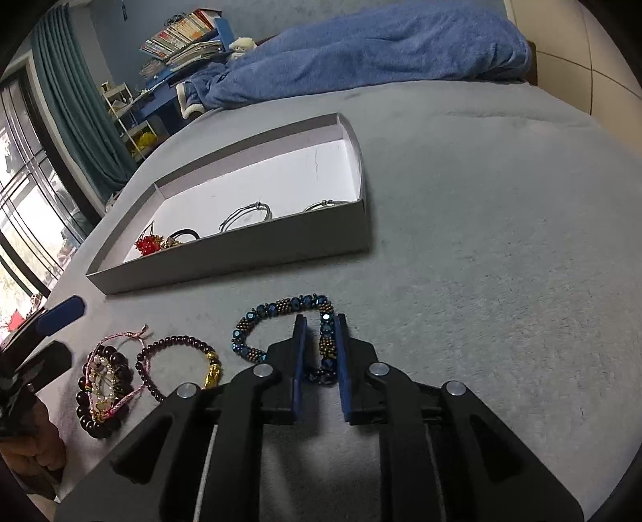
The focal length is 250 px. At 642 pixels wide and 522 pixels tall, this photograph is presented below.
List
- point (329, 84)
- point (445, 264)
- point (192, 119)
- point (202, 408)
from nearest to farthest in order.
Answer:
1. point (202, 408)
2. point (445, 264)
3. point (329, 84)
4. point (192, 119)

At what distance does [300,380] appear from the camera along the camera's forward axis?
75 millimetres

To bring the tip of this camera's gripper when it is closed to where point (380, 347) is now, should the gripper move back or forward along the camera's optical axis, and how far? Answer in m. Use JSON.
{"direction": "back", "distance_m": 0.022}

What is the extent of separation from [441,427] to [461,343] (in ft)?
0.17

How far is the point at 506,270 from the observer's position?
0.362 ft

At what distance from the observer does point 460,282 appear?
0.12 metres

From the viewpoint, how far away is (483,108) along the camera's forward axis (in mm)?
296

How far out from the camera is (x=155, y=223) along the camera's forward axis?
0.28m

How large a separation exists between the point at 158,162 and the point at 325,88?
591 millimetres

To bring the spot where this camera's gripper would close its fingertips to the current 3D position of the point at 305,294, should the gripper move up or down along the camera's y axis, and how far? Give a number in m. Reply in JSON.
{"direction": "up", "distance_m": 0.019}

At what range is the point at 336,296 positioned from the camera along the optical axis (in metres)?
0.13

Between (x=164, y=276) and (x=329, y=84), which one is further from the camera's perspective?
(x=329, y=84)

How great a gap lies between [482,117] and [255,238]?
374mm

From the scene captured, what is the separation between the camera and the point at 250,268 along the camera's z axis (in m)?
0.16

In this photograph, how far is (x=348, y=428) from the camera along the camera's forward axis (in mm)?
86

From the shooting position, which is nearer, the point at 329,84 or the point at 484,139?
the point at 484,139

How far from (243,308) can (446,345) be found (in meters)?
0.11

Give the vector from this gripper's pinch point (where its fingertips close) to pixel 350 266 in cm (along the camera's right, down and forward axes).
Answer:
(1.8, -3.5, 1.5)

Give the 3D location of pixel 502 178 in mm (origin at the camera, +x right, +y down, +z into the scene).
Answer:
(160, -74, 162)

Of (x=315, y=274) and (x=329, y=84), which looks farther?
(x=329, y=84)

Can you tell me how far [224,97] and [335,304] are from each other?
1.01 m

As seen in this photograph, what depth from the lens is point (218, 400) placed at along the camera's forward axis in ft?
0.22

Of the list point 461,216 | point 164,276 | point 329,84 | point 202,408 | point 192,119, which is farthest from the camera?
point 192,119

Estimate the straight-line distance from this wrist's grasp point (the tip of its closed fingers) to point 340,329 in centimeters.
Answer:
2.7

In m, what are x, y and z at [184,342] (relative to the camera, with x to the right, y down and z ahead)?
(-0.085, 0.050, 0.135)

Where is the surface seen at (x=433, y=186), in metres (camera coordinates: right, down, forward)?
(0.092, -0.062, 0.176)

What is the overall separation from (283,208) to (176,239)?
12.2 centimetres
